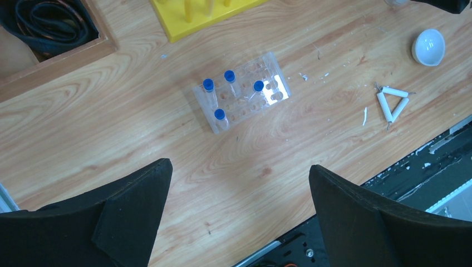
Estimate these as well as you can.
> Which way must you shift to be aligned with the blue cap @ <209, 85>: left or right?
Left for the blue cap @ <209, 85>.
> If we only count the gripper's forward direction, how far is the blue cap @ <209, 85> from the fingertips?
0.16 m or so.
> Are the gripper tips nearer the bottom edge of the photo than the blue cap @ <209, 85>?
Yes.
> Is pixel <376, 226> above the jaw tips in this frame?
No.
